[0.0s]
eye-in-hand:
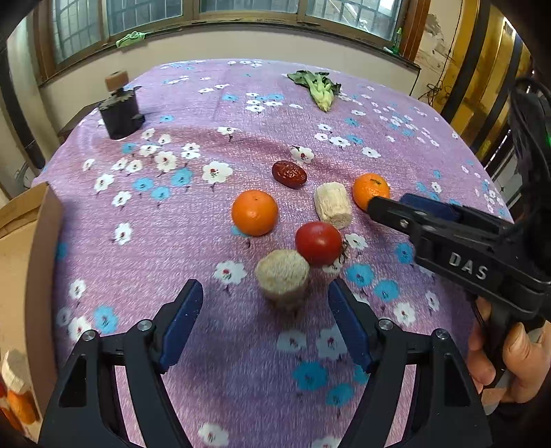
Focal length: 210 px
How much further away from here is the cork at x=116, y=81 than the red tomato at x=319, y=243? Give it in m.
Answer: 0.040 metres
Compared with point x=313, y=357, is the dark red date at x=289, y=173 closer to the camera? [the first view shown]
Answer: No
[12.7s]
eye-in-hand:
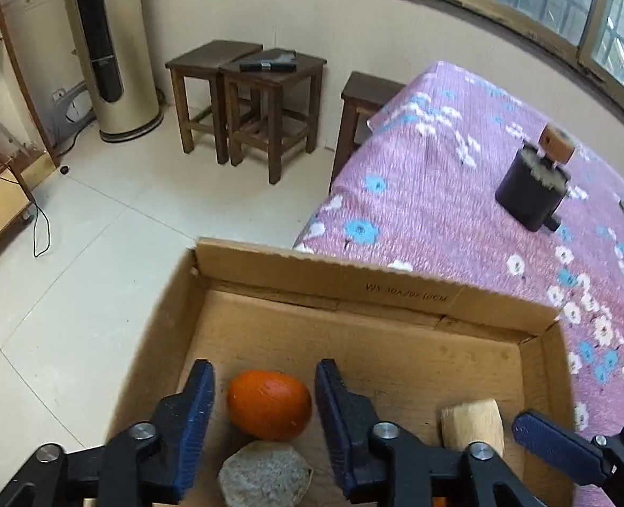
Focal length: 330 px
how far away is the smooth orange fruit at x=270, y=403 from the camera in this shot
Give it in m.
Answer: 0.097 metres
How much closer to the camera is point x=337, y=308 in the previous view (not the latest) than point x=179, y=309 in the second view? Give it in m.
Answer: 0.033 metres
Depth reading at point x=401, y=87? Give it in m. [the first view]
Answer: 0.917 metres
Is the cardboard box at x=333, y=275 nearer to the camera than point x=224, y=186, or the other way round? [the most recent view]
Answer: The cardboard box at x=333, y=275
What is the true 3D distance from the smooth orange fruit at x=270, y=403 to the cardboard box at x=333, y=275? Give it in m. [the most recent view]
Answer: 0.064 metres
